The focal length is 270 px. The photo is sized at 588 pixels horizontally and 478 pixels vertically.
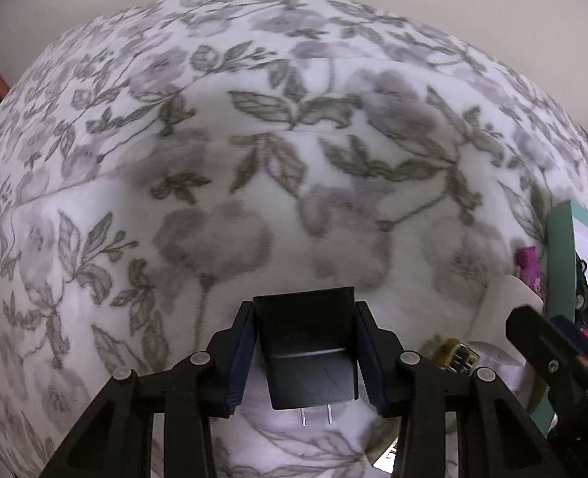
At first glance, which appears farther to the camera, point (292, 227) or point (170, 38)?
point (170, 38)

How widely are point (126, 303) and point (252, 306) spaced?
82 mm

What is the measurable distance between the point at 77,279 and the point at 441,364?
22.4cm

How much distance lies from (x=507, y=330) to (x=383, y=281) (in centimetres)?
7.2

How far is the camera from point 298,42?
0.621ft

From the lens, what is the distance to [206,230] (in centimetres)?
14.1

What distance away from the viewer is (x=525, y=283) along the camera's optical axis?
0.126m

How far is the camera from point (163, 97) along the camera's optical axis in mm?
172

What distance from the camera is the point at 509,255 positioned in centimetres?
13.7

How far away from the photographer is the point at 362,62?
174 millimetres

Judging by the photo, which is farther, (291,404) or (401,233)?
(401,233)

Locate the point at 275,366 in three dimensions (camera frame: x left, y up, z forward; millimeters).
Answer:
(8, -51, 99)

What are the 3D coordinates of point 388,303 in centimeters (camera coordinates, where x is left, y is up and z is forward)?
(-4.9, -3.4, 13.1)

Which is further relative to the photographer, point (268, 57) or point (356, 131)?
point (268, 57)

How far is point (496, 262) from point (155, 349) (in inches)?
8.36

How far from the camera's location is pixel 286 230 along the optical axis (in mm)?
141

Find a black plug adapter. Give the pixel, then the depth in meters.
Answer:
(309, 358), 0.098 meters

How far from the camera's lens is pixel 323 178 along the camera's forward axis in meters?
0.149

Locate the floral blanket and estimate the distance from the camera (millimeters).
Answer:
[259,159], 151 millimeters
